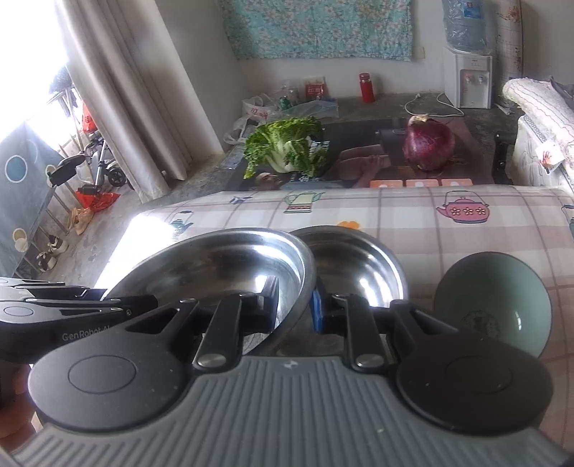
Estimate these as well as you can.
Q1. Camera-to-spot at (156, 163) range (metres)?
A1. 1.48 meters

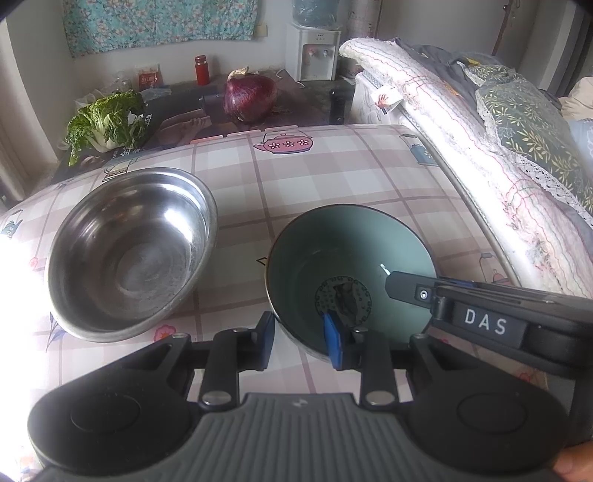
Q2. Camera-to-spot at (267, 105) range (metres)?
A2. 0.41 meters

